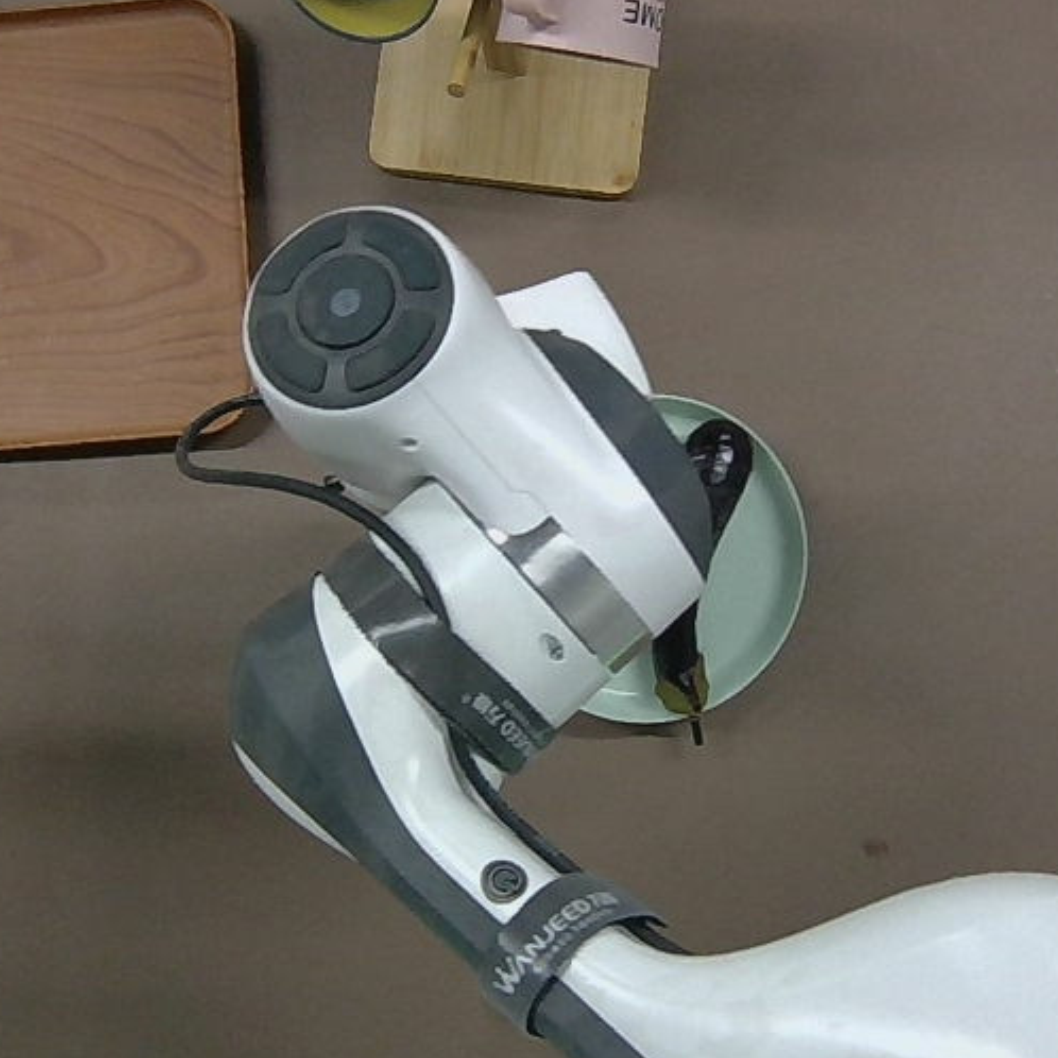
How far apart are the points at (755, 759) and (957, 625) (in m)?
0.142
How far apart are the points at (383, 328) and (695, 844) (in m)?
0.470
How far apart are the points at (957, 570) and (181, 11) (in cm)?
57.3
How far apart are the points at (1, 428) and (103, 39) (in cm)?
24.3
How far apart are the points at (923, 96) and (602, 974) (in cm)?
62.9
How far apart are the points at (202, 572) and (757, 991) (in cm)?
53.7
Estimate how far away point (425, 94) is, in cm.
86.4
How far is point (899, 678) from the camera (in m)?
0.845
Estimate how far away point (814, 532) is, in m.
0.851
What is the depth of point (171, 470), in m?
0.845
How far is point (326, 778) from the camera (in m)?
0.466
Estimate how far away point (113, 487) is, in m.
0.853
